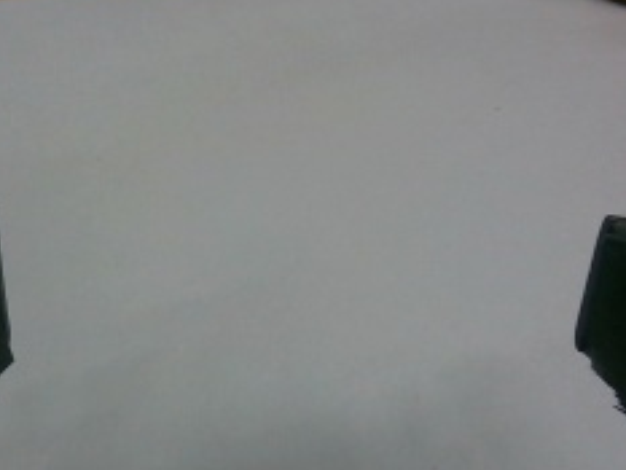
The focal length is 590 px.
point (280,449) distance from lens (centimeters):
16
sensor-to-point (146,221) distance (centimeters):
21
Euclidean distance point (280,449) to point (146,221) (centimeters):
10
viewer distance to point (390,17) (centimeters):
36
nearest pick (point (253,425), point (170,114)):
point (253,425)
nearer the camera, point (280,100) or point (444,216):
point (444,216)
